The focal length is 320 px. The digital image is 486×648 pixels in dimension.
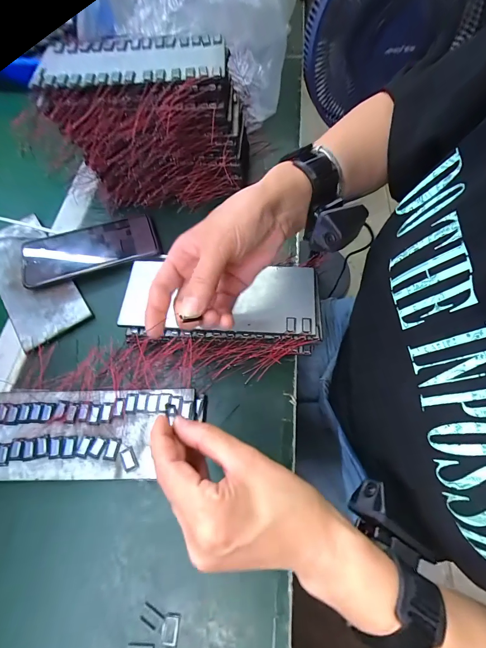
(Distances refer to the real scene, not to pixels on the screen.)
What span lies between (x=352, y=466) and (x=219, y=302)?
0.291 meters

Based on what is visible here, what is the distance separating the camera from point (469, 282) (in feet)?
0.662

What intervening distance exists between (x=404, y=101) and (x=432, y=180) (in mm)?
105

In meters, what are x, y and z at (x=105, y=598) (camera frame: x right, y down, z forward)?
(-0.113, 0.225, 0.259)

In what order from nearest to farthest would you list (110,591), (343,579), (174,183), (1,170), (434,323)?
(343,579), (434,323), (110,591), (174,183), (1,170)

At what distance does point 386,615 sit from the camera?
0.188 m

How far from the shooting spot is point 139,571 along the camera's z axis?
10.52 inches

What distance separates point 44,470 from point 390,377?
12.58 inches

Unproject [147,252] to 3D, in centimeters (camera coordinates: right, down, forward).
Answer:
(-12.1, -9.0, 39.9)

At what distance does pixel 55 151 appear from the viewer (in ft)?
1.252

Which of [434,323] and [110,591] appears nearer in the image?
[434,323]

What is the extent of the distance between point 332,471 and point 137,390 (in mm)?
279

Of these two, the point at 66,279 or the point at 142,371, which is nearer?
the point at 142,371

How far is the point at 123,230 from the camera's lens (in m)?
0.417

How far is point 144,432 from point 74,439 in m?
0.066

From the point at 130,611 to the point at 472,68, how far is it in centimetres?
47.9

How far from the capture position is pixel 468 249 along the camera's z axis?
20.4 centimetres

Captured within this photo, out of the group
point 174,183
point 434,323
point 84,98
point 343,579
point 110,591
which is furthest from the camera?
point 174,183

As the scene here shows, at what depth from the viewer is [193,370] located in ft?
1.108

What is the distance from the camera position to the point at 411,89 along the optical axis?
28.8 centimetres

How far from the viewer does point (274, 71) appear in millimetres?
507

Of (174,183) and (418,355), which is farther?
(174,183)

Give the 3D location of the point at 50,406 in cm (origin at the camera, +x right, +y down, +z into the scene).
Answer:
(-19.0, 8.2, 31.1)
